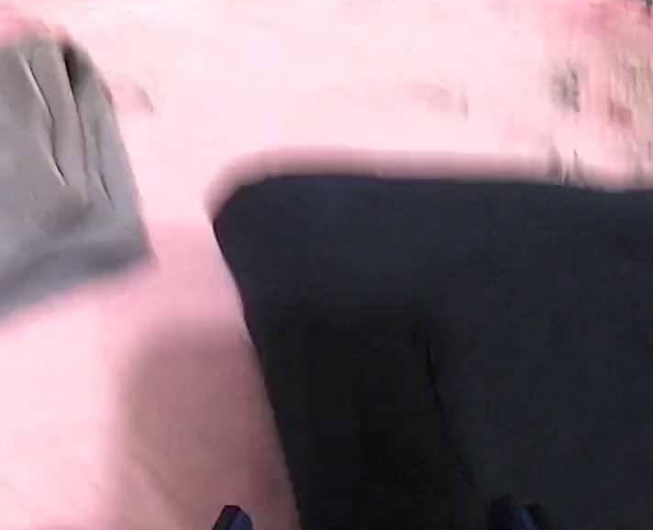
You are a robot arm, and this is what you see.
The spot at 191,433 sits 170 mm from the camera.
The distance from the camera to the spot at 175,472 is 161 mm.
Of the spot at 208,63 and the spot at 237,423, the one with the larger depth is the spot at 208,63.
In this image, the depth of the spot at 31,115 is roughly 200 mm.
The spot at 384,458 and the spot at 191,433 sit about 67 mm from each other.
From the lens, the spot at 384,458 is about 137 mm away.
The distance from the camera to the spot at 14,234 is 188 mm.
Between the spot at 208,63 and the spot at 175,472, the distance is 229 mm.
